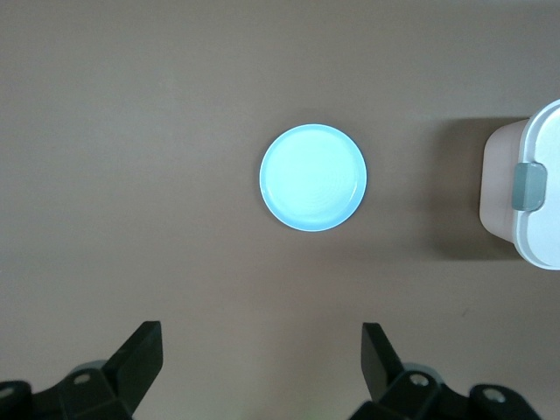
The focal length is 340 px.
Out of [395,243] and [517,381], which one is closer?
[395,243]

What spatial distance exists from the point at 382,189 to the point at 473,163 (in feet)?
0.555

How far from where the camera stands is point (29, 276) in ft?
2.078

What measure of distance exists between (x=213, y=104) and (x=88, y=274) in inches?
15.47

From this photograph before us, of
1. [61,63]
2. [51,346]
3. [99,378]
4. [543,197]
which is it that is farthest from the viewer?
[51,346]

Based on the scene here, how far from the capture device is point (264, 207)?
0.616 metres

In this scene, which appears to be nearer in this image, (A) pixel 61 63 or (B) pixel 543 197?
(B) pixel 543 197

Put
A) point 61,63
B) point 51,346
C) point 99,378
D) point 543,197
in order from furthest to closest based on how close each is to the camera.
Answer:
point 51,346
point 61,63
point 543,197
point 99,378

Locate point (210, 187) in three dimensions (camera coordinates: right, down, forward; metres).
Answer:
(-0.130, -0.047, 0.610)

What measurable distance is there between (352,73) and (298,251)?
32.8 cm

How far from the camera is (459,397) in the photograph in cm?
10.4

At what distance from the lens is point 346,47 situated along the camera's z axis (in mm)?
575

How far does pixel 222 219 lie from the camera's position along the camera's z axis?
61.9 cm

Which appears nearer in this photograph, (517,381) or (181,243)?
(181,243)

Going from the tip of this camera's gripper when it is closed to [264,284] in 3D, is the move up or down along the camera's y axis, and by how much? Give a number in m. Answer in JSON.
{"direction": "down", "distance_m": 0.071}

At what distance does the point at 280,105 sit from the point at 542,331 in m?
0.662

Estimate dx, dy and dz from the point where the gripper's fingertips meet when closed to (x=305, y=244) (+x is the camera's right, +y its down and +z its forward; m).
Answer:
(0.053, -0.005, 0.462)

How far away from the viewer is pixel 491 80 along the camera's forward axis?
583 mm

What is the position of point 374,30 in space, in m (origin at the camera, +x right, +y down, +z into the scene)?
(0.155, -0.311, 0.571)

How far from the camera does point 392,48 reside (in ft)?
1.888

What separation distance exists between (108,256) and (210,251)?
0.191 metres

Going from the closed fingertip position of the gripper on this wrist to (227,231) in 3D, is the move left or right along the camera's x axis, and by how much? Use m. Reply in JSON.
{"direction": "left", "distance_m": 0.090}

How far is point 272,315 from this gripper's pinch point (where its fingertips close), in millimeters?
501

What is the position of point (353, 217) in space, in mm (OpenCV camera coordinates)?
(128, 7, 619)

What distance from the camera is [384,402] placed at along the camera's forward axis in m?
0.092

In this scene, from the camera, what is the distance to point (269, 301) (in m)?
0.643

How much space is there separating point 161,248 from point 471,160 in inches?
23.05
